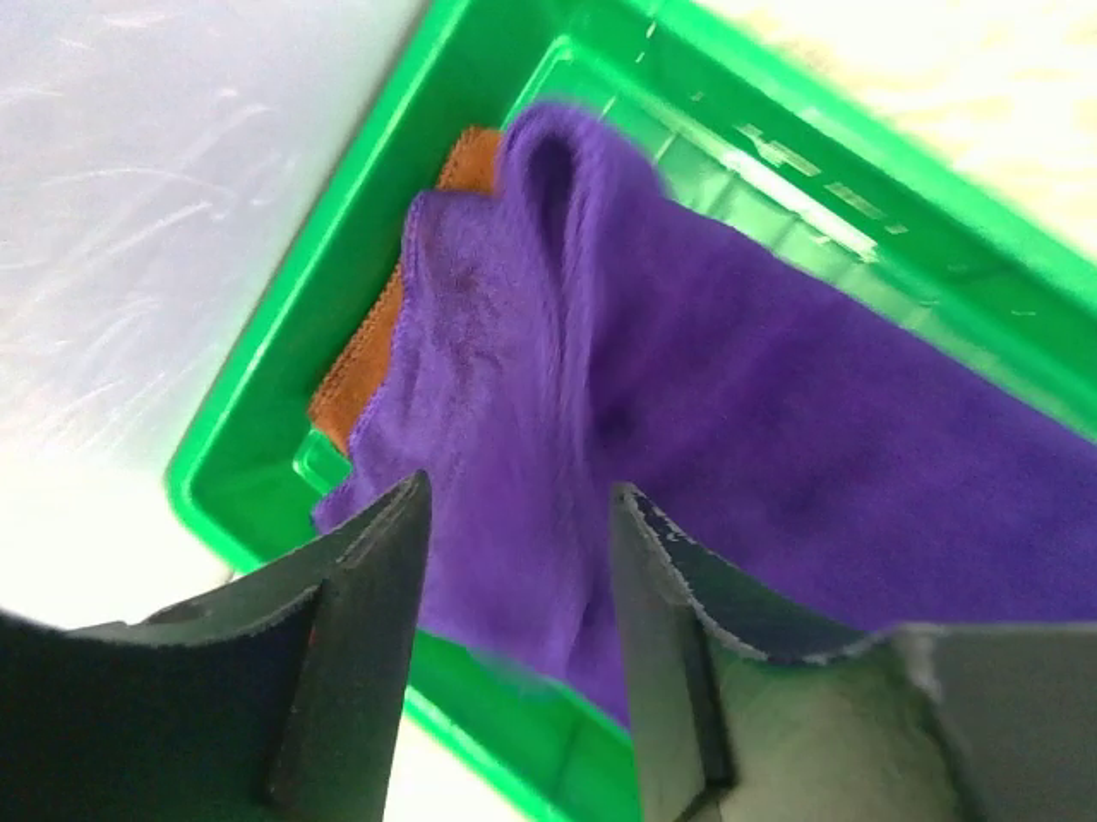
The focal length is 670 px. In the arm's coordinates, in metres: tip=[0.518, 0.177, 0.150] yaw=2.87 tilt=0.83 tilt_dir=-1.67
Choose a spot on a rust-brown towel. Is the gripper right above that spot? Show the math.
Rust-brown towel: pixel (360, 369)
Where the gripper would land: (570, 457)
Offset right in the picture ≈ -0.092 m
Offset up in the picture ≈ 0.027 m
Picture right, in the arm's axes = (cos(yaw), sin(yaw)) = (cos(2.87), sin(2.87)) = (-0.963, 0.268)
Picture up, in the arm's axes = (-sin(yaw), cos(yaw)) = (-0.268, -0.963)
Move = offset right × picture right + offset up × picture up = -0.092 × (-0.963, 0.268) + 0.027 × (-0.268, -0.963) = (0.081, -0.051) m
Target = tip + move = (0.518, 0.177) + (0.081, -0.051) = (0.599, 0.126) m
Distance to move = √(0.081² + (-0.051)²) = 0.096 m
Lined up (within 0.02 m)? 0.096 ≥ 0.02, so no
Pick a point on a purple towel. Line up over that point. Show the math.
Purple towel: pixel (648, 351)
Where the gripper would land: (570, 457)
Offset right in the picture ≈ 0.024 m
Offset up in the picture ≈ 0.034 m
Picture right, in the arm's axes = (cos(yaw), sin(yaw)) = (cos(2.87), sin(2.87)) = (-0.963, 0.268)
Picture up, in the arm's axes = (-sin(yaw), cos(yaw)) = (-0.268, -0.963)
Move = offset right × picture right + offset up × picture up = 0.024 × (-0.963, 0.268) + 0.034 × (-0.268, -0.963) = (-0.032, -0.026) m
Target = tip + move = (0.518, 0.177) + (-0.032, -0.026) = (0.486, 0.151) m
Distance to move = √((-0.032)² + (-0.026)²) = 0.041 m
Lined up before moving (within 0.02 m)? 0.041 ≥ 0.02, so no
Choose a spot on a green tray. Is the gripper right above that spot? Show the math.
Green tray: pixel (760, 149)
Where the gripper would land: (570, 457)
Offset right in the picture ≈ 0.060 m
Offset up in the picture ≈ 0.104 m
Picture right, in the arm's axes = (cos(yaw), sin(yaw)) = (cos(2.87), sin(2.87)) = (-0.963, 0.268)
Picture up, in the arm's axes = (-sin(yaw), cos(yaw)) = (-0.268, -0.963)
Move = offset right × picture right + offset up × picture up = 0.060 × (-0.963, 0.268) + 0.104 × (-0.268, -0.963) = (-0.086, -0.084) m
Target = tip + move = (0.518, 0.177) + (-0.086, -0.084) = (0.432, 0.093) m
Distance to move = √((-0.086)² + (-0.084)²) = 0.120 m
Lined up (within 0.02 m)? 0.120 ≥ 0.02, so no
